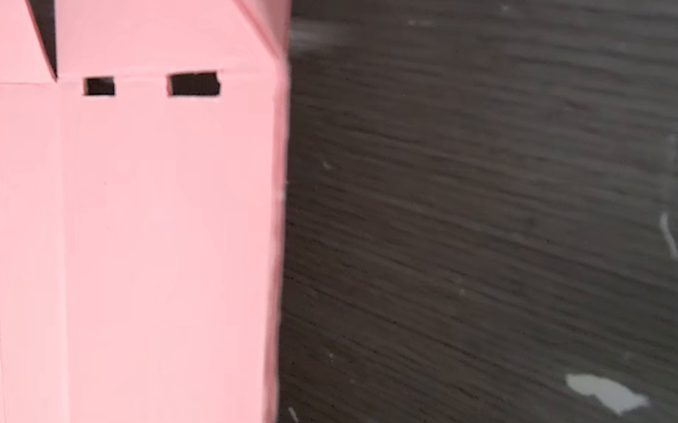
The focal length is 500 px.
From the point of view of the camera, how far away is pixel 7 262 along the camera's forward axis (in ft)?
0.486

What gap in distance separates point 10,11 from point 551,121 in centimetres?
14.0

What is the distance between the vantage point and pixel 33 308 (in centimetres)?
14.6

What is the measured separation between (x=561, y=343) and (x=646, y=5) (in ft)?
0.195

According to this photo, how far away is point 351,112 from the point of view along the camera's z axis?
11.6 cm

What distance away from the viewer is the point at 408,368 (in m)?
0.118

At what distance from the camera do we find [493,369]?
0.112m

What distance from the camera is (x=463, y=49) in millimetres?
107

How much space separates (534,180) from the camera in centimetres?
10.5

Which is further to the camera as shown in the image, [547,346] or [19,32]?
[19,32]

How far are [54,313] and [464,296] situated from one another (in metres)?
0.119

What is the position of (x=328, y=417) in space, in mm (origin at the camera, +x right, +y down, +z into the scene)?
(-4, 50, 127)

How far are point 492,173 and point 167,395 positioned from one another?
9.1 cm

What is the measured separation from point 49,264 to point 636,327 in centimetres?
14.8

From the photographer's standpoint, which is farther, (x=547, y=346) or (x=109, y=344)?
(x=109, y=344)

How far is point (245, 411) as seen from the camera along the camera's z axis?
105 mm

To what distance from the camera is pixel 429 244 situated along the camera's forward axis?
114 millimetres

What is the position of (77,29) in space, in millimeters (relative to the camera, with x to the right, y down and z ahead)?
(-68, -44, 122)

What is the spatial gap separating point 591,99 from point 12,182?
153 millimetres

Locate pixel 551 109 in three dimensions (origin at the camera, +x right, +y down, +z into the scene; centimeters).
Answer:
(3.9, -1.8, 10.3)
